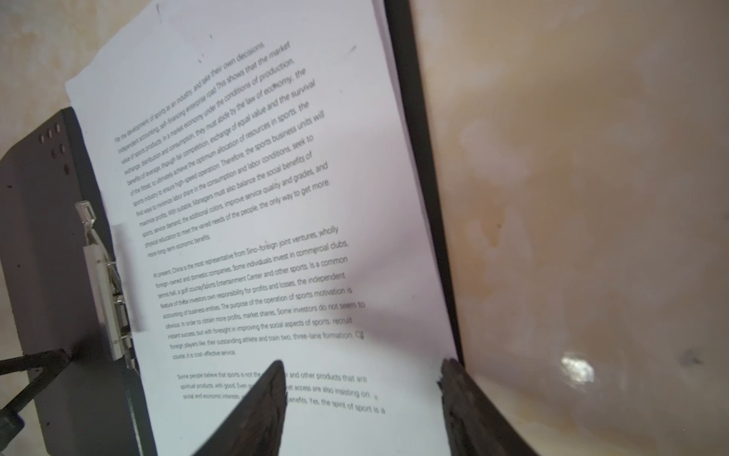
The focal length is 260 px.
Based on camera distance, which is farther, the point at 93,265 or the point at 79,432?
the point at 79,432

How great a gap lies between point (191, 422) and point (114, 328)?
0.08 m

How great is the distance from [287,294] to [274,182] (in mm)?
51

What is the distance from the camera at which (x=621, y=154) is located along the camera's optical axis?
0.251 feet

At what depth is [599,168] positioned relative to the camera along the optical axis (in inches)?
3.10

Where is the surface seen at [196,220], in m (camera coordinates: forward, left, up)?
(0.145, 0.095, 0.004)

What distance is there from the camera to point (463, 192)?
9.4 centimetres

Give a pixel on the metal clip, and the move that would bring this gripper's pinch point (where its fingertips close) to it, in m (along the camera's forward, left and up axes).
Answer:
(106, 300), offset (0.068, 0.162, 0.008)

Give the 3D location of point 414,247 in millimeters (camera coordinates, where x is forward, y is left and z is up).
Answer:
(98, -19, -7)

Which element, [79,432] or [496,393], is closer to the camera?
[496,393]

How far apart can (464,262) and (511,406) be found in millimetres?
54

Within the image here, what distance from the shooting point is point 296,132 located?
0.11m

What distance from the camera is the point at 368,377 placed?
0.11m

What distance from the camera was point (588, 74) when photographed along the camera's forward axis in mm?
77

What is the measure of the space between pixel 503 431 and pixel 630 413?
0.06 m

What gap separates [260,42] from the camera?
0.376 feet

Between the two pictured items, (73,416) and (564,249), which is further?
(73,416)

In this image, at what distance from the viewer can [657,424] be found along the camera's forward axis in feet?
0.26
